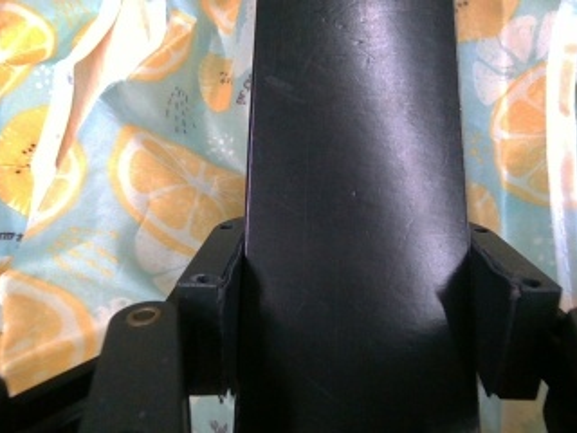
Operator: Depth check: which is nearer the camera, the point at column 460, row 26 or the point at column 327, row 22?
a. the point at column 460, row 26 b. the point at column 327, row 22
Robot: b
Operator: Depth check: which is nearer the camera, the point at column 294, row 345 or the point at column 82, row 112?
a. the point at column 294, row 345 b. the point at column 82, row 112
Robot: a
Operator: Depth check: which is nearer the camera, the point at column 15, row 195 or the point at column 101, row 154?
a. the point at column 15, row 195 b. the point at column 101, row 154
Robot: b
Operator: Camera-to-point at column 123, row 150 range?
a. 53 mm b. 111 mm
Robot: b
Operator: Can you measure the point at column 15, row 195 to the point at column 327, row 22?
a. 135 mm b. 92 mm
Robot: a
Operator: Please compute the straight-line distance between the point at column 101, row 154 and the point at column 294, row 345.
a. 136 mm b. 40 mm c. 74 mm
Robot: c
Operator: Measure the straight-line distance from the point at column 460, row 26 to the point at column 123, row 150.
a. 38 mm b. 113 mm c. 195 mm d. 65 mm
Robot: b
